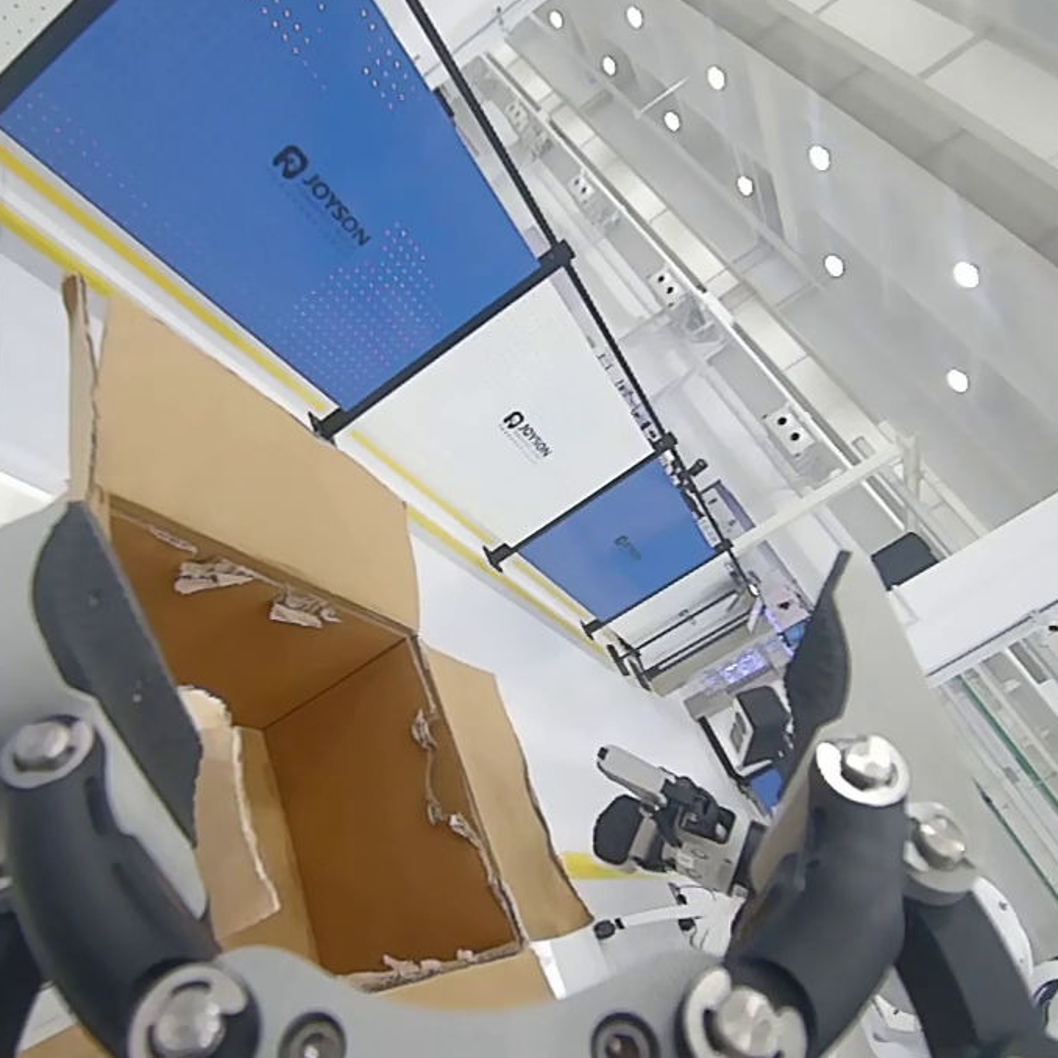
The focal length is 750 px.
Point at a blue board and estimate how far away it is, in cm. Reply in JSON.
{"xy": [242, 111], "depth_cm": 196.6}
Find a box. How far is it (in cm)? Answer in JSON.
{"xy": [373, 837], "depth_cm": 54.6}
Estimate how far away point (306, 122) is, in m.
2.044
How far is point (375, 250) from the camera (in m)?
2.414
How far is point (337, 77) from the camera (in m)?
1.982
